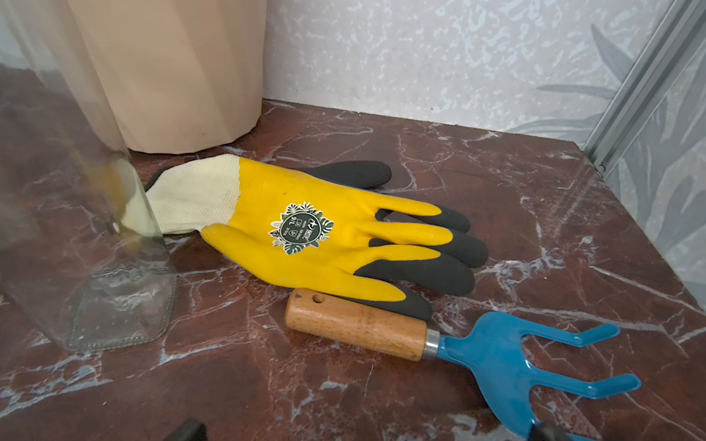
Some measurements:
Is the spot at (335, 358) out past 40 cm from the camera?
Answer:
Nope.
Which object, the yellow glove at (314, 235) or the square bottle at (111, 282), has more distance to the camera?
Answer:
The yellow glove.
So is the blue hand rake at (505, 356) further from the camera than 9 cm, would you say?
Answer:
Yep.
How far into the scene is the spot at (252, 310), counting from the camera? (Unit: cm) Roughly is fine.
Answer:
20 cm.
depth of the spot at (158, 64)
(Unit: cm) Roughly is fine.
Answer:
25 cm.
Say the depth of the spot at (414, 263). (Unit: cm) Roughly is fine.
Answer:
21 cm.
